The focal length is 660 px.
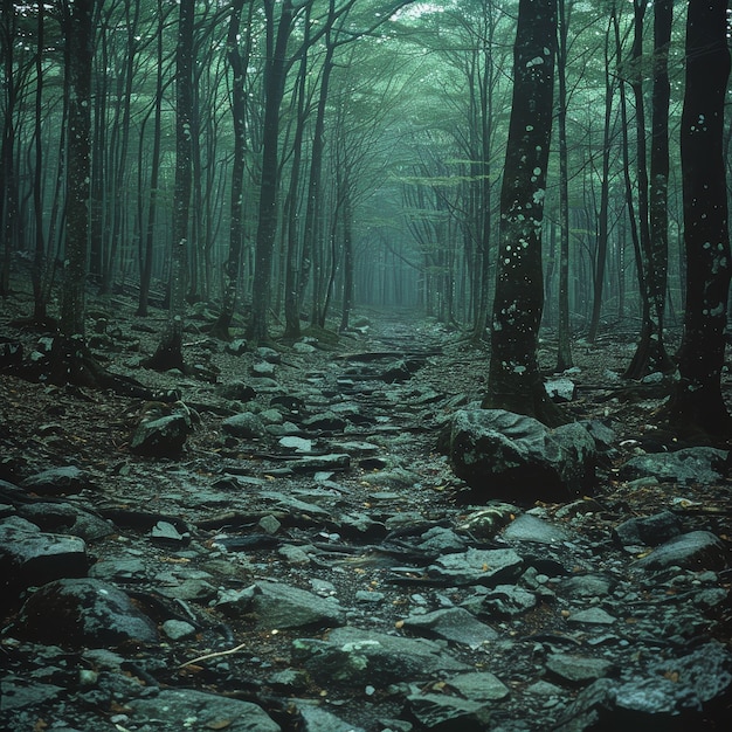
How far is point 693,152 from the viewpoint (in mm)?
7613

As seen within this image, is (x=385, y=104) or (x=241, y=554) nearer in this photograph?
(x=241, y=554)

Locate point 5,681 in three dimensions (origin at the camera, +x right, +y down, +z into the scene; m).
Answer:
(-1.52, 1.32, 2.77)

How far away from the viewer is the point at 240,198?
17344 millimetres

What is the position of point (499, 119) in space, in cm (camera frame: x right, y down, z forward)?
(425, -781, 2095)

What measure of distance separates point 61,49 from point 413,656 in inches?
702

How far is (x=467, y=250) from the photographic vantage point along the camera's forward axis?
29.5 meters

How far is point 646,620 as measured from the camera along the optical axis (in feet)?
12.5

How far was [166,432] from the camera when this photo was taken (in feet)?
24.2

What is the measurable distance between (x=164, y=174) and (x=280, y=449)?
36487 millimetres

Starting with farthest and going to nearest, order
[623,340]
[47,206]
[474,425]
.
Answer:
[47,206]
[623,340]
[474,425]

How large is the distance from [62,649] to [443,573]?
2.47m

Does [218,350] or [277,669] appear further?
[218,350]

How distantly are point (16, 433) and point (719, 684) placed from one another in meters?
6.45

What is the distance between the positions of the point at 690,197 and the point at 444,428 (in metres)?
4.00

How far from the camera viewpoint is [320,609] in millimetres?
3912

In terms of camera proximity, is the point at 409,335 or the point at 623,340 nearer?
the point at 623,340

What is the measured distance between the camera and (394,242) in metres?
63.8

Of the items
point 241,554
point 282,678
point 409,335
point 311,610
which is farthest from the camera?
point 409,335

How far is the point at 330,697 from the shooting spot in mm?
3088

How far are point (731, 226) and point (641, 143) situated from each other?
19.4 metres

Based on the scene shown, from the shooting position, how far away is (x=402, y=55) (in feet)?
74.3

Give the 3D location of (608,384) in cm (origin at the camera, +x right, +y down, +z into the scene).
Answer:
(423, 32, 1151)
